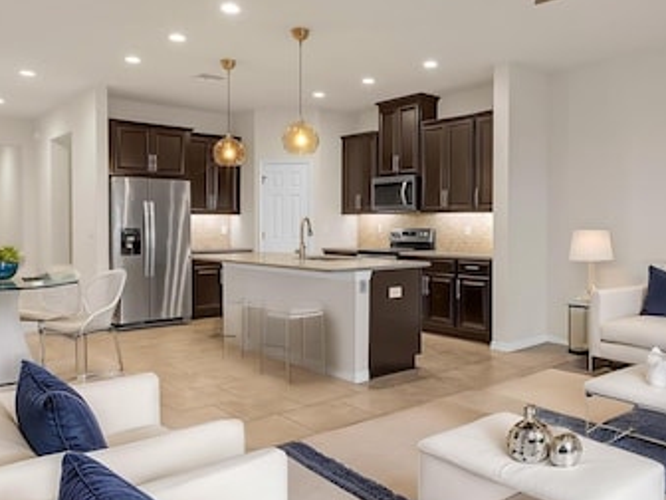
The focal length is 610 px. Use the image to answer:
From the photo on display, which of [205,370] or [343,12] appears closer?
[343,12]

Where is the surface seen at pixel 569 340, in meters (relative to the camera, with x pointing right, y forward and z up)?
(2.31, 5.68, -0.87)

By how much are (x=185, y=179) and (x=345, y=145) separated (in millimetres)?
2222

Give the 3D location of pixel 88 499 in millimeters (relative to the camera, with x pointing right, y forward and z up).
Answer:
(-445, 1180, -459)

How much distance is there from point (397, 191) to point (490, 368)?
9.73ft

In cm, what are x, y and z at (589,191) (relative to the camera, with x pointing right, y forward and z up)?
(261, 588, 59)

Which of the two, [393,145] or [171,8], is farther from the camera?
[393,145]

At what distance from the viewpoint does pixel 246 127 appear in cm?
889

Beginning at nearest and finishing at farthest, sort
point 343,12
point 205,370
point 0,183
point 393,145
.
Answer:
1. point 343,12
2. point 205,370
3. point 393,145
4. point 0,183

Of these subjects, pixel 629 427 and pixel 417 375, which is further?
pixel 417 375

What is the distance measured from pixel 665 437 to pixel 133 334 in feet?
19.1

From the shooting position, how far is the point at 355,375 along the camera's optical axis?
4.87 meters

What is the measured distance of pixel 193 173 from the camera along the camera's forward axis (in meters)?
8.55

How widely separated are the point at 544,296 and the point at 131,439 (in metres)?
4.92

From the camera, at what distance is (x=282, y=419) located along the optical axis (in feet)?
13.2

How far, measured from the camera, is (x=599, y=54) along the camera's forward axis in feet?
18.1

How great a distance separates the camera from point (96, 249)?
7540 mm

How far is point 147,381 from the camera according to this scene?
2.73m

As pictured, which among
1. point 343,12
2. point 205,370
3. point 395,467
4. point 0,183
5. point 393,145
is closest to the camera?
point 395,467

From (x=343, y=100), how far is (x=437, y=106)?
1.29 metres

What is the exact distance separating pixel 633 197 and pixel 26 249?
8.93 metres

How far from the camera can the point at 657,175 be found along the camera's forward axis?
210 inches

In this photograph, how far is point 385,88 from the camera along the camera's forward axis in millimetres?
7258
